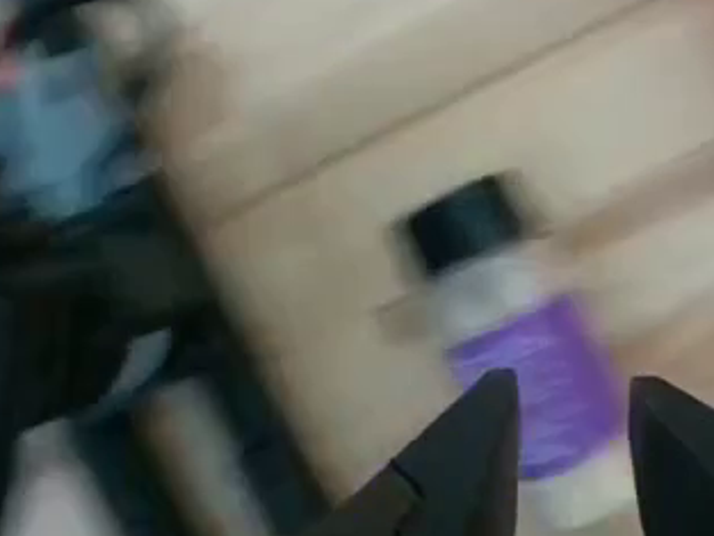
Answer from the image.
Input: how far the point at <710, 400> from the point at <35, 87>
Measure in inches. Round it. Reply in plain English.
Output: In the real scene, the point at <710, 400> and the point at <35, 87> are separated by 10 inches, point to point.
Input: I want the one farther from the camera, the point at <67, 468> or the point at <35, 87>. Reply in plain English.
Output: For the point at <67, 468> versus the point at <35, 87>, the deeper object is the point at <67, 468>.
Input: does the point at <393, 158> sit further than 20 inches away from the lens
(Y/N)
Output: N
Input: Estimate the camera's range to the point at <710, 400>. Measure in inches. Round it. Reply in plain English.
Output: Along the camera's viewing axis, the point at <710, 400> is 10 inches out.
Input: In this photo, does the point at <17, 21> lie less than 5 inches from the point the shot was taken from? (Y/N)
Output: N
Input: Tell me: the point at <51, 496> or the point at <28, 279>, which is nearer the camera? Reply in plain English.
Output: In this photo, of the point at <51, 496> and the point at <28, 279>, the one closer to the camera is the point at <28, 279>.
